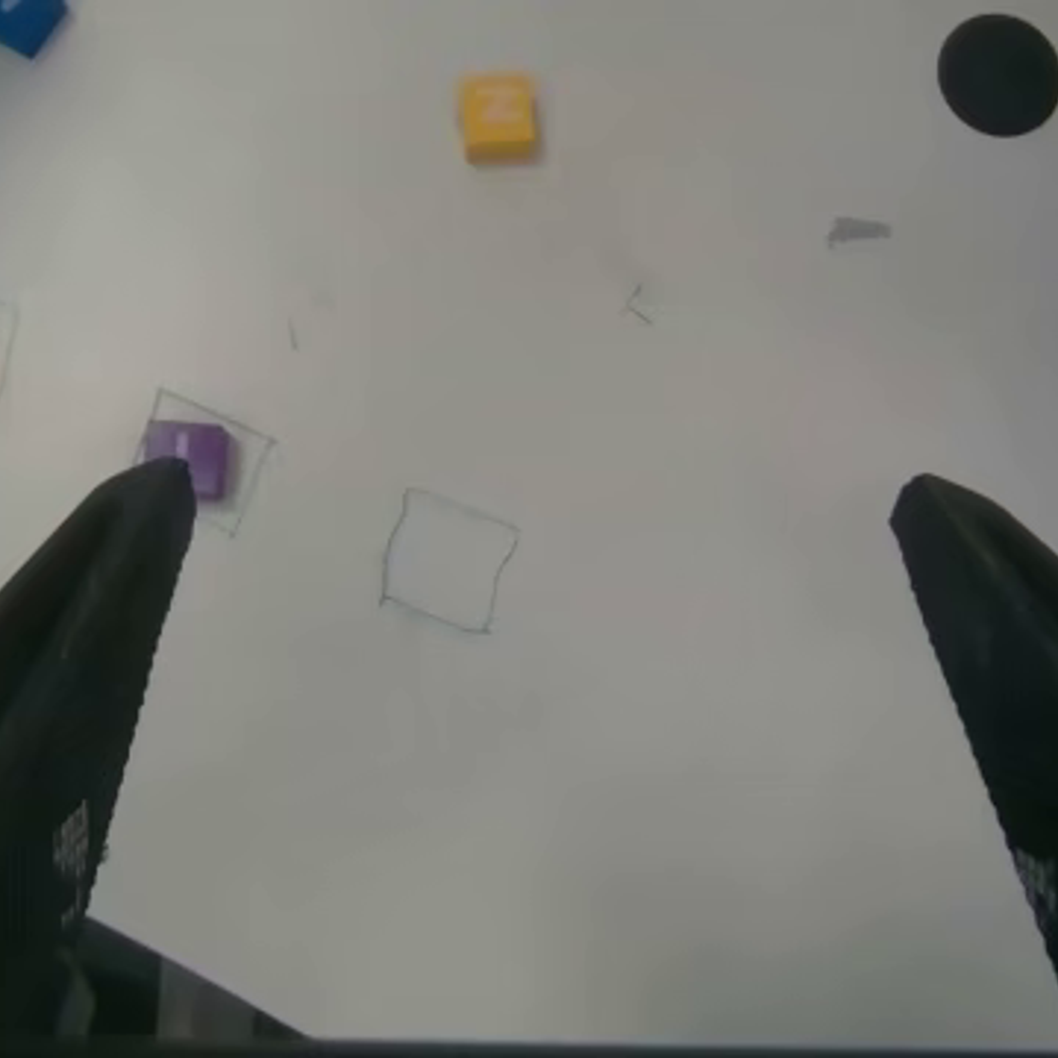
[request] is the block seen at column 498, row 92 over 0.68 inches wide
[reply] yes
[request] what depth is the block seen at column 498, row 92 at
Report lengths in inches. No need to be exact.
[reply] around 16 inches
